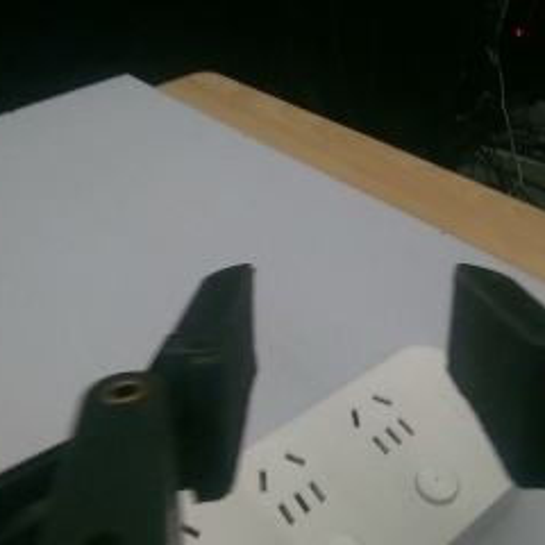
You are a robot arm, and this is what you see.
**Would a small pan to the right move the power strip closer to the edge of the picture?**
no

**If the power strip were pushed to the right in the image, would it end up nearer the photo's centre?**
no

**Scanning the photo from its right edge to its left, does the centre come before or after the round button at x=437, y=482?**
after

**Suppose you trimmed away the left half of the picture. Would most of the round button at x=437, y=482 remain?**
yes

